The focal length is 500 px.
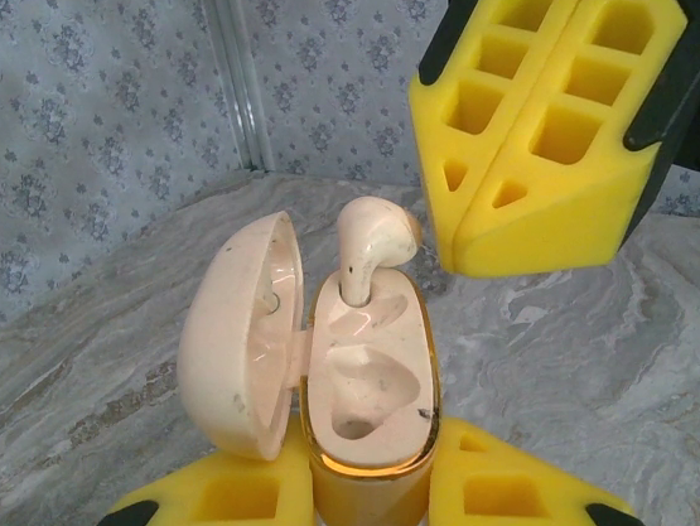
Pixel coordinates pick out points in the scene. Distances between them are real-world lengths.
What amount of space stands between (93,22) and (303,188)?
32.3 centimetres

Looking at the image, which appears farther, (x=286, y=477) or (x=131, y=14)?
(x=131, y=14)

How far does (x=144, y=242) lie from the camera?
0.630 metres

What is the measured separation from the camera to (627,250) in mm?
520

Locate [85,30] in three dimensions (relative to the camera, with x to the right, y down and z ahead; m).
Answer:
(-0.306, -0.268, 0.570)

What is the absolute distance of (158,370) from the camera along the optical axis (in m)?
0.437

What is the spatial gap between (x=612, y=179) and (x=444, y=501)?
60mm

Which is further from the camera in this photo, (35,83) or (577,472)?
(35,83)

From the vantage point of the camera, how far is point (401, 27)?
642 mm

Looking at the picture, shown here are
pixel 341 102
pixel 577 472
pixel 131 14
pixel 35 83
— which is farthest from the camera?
pixel 341 102

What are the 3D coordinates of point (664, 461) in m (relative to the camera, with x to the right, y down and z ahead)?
(0.208, 0.131, 0.321)

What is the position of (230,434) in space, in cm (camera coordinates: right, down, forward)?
(-1.7, 2.4, 6.9)

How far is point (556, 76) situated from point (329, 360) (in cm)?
6.6

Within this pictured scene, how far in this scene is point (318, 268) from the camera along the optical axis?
1.779 ft

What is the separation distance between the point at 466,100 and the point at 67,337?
0.505 metres

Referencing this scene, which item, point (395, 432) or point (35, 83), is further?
point (35, 83)

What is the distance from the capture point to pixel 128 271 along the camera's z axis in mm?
576

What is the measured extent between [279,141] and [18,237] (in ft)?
1.417

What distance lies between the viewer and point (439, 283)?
0.502m

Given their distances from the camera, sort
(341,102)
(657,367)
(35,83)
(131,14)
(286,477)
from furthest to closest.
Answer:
(341,102)
(131,14)
(35,83)
(657,367)
(286,477)

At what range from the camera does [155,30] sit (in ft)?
2.156

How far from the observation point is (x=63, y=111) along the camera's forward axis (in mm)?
562
